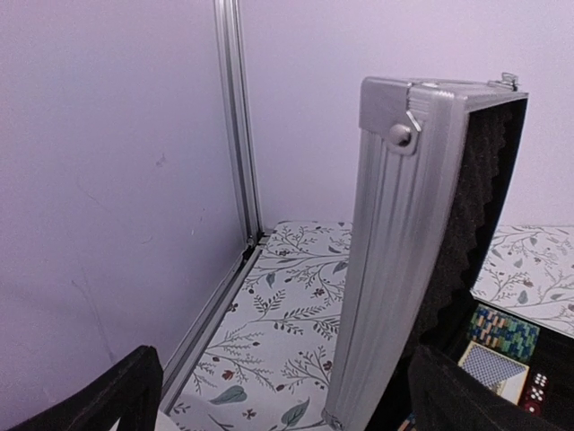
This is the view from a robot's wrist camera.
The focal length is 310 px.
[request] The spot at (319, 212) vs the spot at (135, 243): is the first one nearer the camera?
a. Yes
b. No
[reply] b
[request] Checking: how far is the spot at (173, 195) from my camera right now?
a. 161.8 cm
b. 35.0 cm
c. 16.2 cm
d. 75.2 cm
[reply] b
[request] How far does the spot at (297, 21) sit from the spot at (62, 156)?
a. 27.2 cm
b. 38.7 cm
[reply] b
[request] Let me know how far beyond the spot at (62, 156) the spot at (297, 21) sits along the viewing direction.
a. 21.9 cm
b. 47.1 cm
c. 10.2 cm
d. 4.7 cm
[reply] a
